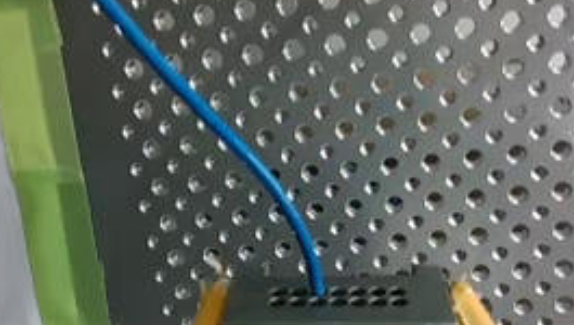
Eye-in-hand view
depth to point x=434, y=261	32.8 centimeters
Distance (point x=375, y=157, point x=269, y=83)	6.3 centimeters
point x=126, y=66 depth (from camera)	33.2 centimeters
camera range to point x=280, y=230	33.7 centimeters
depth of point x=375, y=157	31.9 centimeters
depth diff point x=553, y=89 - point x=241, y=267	-5.1 centimeters
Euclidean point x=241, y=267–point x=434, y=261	10.2 centimeters
